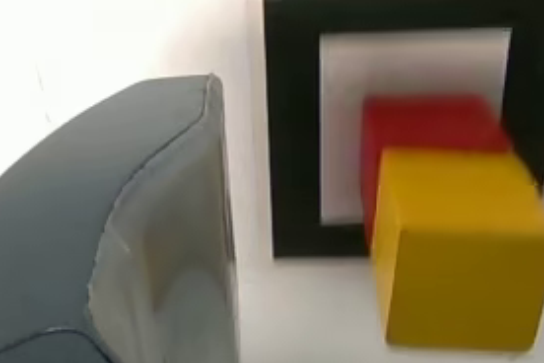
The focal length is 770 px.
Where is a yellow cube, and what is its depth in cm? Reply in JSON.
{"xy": [466, 237], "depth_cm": 19.4}
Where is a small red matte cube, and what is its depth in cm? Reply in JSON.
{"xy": [430, 123], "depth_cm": 24.5}
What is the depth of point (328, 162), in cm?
27.5
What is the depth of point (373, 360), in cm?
31.6
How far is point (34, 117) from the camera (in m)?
0.274
